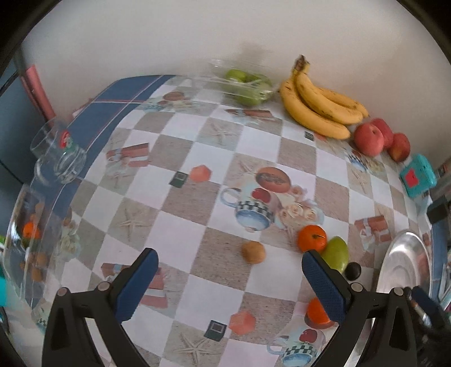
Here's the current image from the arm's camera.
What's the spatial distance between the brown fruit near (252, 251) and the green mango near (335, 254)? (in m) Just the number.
0.099
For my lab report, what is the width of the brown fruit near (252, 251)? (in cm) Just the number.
2.6
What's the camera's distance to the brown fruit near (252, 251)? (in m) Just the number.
0.180
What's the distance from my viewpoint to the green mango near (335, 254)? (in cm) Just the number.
16.5
